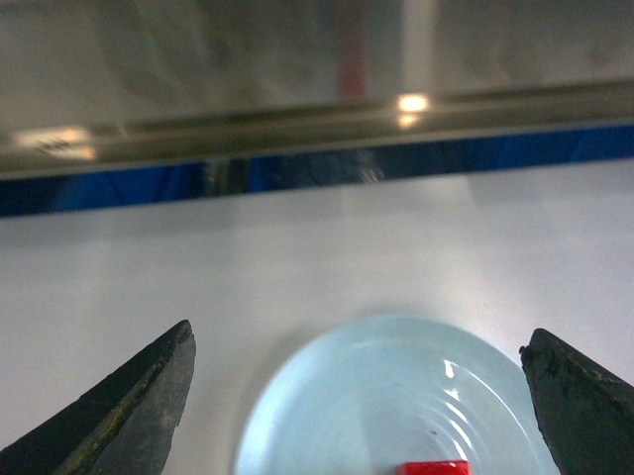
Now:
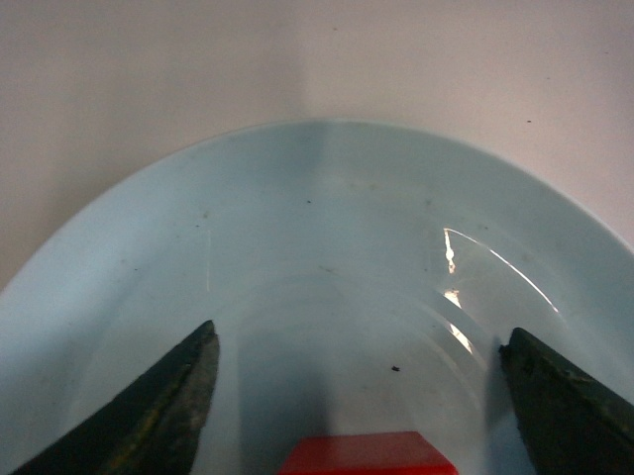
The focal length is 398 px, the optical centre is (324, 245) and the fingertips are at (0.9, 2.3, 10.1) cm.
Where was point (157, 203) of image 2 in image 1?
[311, 353]
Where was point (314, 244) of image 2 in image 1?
[389, 372]
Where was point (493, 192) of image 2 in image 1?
[470, 346]
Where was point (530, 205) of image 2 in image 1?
[487, 353]
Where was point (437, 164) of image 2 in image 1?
[443, 333]
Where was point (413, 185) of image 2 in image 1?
[433, 342]
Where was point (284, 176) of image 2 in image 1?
[372, 338]
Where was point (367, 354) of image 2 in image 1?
[421, 425]
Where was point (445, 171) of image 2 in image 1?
[447, 336]
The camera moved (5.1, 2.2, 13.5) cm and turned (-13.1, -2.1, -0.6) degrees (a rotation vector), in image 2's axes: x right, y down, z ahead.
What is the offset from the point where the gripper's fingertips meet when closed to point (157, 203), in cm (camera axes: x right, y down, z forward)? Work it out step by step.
Match in image 1: (311, 353)
Lens distortion: small
With the camera's turn undone = (311, 353) rotated by (13.1, 2.1, 0.6) degrees = (325, 259)
Disparity in x = 325 - 157 = 168 px
Pixels from centre = 325 - 324 = 1 px
Depth = (focal length * move right - pixels from centre * move ahead) / disparity = (398 * 5.1 - 1 * 13.5) / 168 = (2029.8 - 13.5) / 168 = 2016.3 / 168 = 12.0 cm
Right of the camera = (x - centre x) * depth / focal length = (157 - 324) * 12.0 / 398 = -5.0 cm
Down from the camera = (y - centre y) * depth / focal length = (203 - 245) * 12.0 / 398 = -1.3 cm
Offset = (right, down, depth) - fingertips = (-5.0, -1.3, 12.0) - (0.9, 2.3, 10.1) = (-5.9, -3.6, 1.9) cm
Between the fingers? no
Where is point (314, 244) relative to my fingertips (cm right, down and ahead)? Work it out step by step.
Match in image 1: (389, 372)
Lens distortion: small
With the camera's turn undone = (389, 372) rotated by (13.1, 2.1, 0.6) degrees = (400, 278)
Disparity in x = 400 - 314 = 86 px
Pixels from centre = 400 - 324 = 76 px
Depth = (focal length * move right - pixels from centre * move ahead) / disparity = (398 * 5.1 - 76 * 13.5) / 86 = (2029.8 - 1026) / 86 = 1003.8 / 86 = 11.7 cm
Right of the camera = (x - centre x) * depth / focal length = (314 - 324) * 11.7 / 398 = -0.3 cm
Down from the camera = (y - centre y) * depth / focal length = (244 - 245) * 11.7 / 398 = 0.0 cm
Offset = (right, down, depth) - fingertips = (-0.3, 0.0, 11.7) - (0.9, 2.3, 10.1) = (-1.2, -2.3, 1.6) cm
Between the fingers? no
